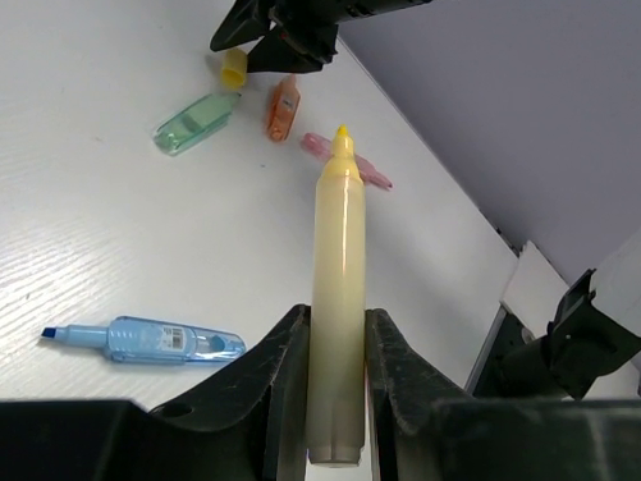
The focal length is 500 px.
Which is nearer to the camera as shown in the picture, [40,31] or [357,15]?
[40,31]

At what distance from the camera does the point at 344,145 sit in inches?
6.33

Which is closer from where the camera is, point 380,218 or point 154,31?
point 154,31

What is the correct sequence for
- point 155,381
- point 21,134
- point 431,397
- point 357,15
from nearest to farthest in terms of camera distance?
1. point 431,397
2. point 155,381
3. point 21,134
4. point 357,15

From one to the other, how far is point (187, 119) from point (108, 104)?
5.8 centimetres

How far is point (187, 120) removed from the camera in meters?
0.41

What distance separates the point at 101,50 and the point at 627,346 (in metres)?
0.49

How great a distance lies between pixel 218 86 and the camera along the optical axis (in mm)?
478

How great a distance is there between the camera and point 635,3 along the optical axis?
0.56 meters

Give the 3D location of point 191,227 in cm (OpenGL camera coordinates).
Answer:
(-9.3, 0.9, -37.2)

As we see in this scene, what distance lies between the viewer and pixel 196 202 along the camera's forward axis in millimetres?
387

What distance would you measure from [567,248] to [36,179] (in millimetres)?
668

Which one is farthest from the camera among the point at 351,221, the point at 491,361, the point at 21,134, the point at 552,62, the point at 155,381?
the point at 552,62

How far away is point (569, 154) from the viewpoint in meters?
0.66

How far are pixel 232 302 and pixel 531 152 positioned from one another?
0.52 metres

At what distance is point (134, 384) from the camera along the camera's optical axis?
0.943 feet

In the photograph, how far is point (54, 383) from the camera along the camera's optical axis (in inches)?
10.40

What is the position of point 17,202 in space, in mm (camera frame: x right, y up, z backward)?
(-176, 22, -305)

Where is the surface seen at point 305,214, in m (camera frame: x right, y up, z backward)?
(-0.013, 0.023, -0.455)

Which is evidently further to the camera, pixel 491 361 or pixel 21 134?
pixel 491 361

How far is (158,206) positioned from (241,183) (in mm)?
83

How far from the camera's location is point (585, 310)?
40.9cm

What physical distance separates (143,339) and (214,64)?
0.30 meters
